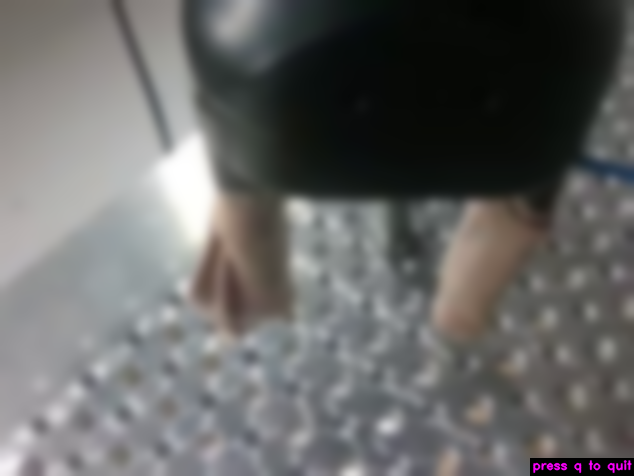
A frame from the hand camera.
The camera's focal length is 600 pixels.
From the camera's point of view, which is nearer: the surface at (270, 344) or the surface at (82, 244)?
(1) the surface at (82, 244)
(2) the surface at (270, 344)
2
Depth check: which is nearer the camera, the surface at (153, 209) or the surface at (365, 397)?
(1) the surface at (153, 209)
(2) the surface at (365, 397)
2
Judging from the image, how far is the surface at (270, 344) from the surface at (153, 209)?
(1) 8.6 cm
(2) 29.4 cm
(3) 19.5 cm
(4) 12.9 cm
1
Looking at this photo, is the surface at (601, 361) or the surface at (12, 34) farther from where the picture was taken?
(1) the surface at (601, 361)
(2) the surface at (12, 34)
2
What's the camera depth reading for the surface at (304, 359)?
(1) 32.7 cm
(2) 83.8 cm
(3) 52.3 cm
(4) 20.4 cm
4
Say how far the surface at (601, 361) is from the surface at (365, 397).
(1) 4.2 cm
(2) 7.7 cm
2
